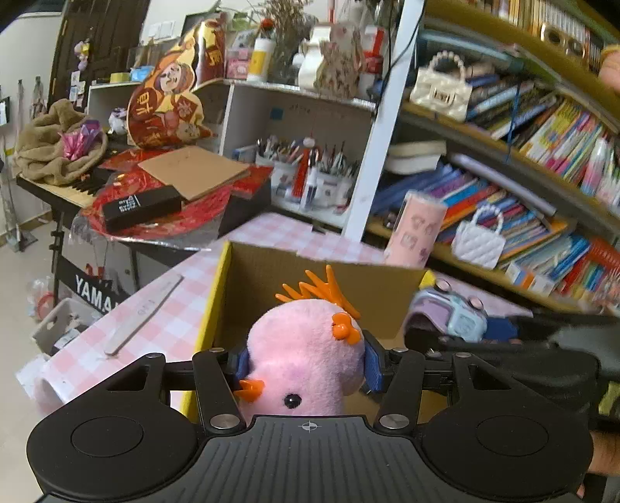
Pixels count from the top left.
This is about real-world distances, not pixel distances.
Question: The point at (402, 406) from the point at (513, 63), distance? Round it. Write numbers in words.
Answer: seventy-one centimetres

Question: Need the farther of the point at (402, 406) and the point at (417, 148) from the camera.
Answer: the point at (417, 148)

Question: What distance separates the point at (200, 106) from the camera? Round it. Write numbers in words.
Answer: sixty-three centimetres

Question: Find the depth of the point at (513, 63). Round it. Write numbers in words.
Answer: thirty-nine centimetres

